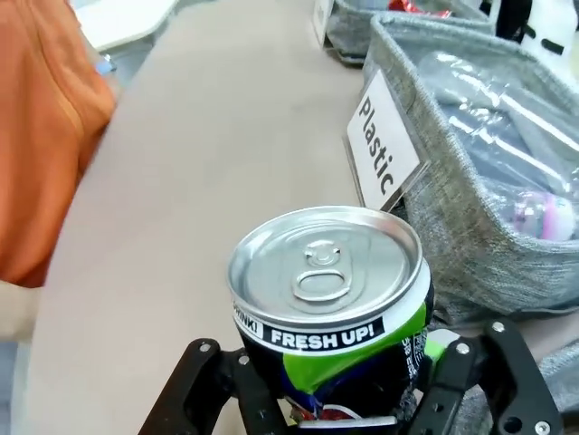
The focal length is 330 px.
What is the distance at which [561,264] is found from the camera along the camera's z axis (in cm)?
12.4

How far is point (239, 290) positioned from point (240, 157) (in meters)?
0.235

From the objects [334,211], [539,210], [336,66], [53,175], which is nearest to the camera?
[334,211]

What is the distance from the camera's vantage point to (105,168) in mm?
324

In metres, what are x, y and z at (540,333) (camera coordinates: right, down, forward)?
(0.196, 0.086, 0.192)

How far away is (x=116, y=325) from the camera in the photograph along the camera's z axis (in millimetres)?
223

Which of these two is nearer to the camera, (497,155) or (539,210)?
(539,210)

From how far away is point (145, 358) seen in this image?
20.8cm

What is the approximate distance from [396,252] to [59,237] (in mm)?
321

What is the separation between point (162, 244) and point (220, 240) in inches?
2.03

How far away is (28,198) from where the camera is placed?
0.257 meters

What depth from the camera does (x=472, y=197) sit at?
0.140 metres

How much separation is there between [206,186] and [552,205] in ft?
0.969

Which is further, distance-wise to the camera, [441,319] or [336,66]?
[336,66]

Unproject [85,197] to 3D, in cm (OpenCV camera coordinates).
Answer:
(-21.7, -2.7, 30.2)

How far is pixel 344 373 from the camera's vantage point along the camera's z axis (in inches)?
3.29

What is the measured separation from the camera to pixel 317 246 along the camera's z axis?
106 millimetres

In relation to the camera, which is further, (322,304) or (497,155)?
(497,155)

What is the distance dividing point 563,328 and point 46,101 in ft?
1.718

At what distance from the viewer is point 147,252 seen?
259 millimetres

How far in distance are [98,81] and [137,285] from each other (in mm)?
290

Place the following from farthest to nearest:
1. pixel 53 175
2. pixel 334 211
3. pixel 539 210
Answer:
pixel 53 175 → pixel 539 210 → pixel 334 211

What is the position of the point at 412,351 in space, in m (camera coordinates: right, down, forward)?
(0.037, 0.038, 0.088)
